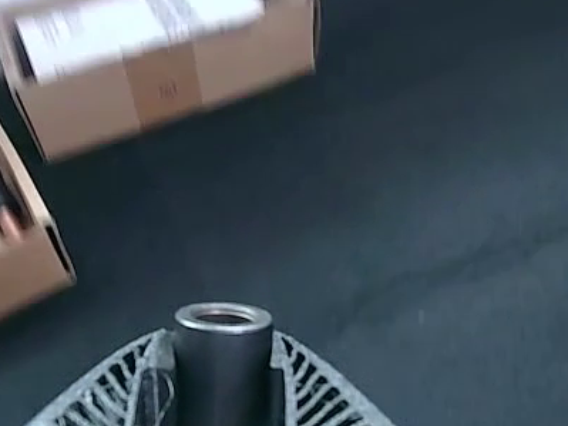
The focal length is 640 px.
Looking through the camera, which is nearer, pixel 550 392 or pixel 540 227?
pixel 550 392

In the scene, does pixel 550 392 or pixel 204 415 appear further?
pixel 550 392

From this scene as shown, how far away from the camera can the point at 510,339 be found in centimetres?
28.2

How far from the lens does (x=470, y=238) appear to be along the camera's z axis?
32.6 centimetres

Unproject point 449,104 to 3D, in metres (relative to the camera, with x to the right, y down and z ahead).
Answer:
(0.100, -0.065, 0.409)

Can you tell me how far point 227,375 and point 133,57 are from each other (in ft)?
0.96

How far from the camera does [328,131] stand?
400mm

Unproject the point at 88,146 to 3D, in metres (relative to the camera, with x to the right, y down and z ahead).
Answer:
(-0.120, -0.042, 0.395)

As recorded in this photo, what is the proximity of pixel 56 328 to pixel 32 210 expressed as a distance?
0.06 metres

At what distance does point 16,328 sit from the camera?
30.5cm

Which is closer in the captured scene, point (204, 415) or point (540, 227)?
point (204, 415)

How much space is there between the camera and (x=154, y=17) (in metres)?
0.43

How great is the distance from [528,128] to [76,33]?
0.942ft

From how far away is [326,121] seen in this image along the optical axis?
16.06 inches

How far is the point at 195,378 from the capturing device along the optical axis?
12.2cm

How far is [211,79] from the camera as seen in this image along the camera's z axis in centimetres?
41.1

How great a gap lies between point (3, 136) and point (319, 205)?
0.17m
